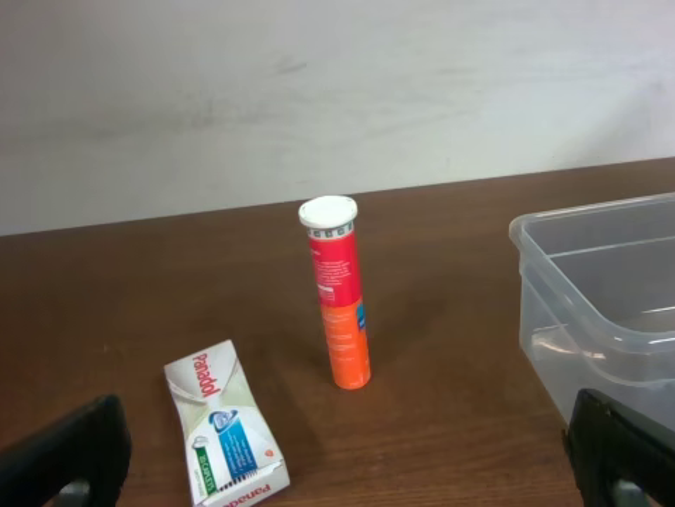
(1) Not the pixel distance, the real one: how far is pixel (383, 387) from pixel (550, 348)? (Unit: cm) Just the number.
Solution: 11.6
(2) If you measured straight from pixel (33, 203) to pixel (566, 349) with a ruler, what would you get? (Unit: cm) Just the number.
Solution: 69.0
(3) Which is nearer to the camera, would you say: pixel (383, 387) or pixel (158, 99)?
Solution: pixel (383, 387)
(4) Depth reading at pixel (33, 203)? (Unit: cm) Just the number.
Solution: 64.7
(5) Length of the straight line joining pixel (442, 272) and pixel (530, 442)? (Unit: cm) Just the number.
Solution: 19.6
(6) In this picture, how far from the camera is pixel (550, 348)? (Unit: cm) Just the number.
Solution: 28.6
